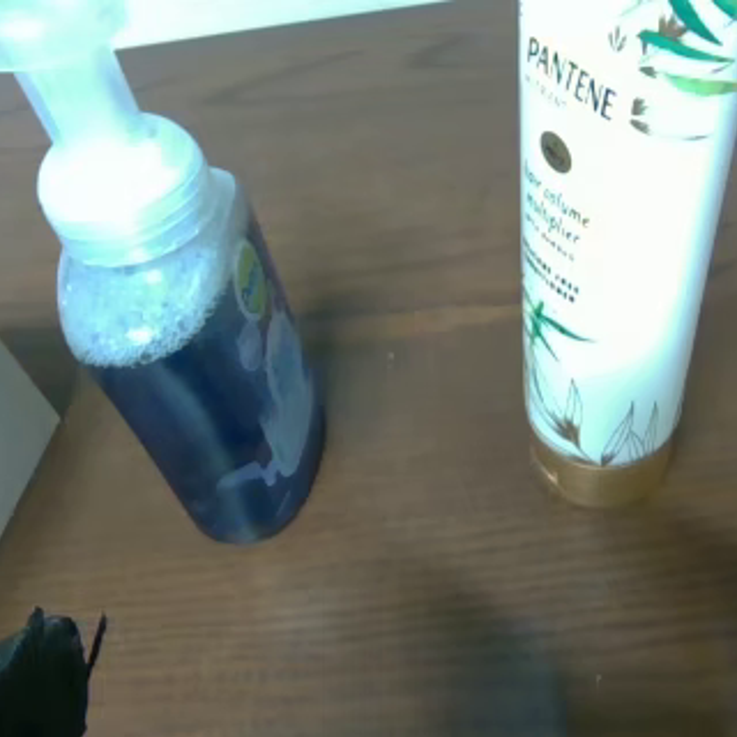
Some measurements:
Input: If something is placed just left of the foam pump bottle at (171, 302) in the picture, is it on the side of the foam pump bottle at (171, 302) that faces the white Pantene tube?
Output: no
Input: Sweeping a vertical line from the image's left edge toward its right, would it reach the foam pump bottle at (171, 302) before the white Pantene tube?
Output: yes
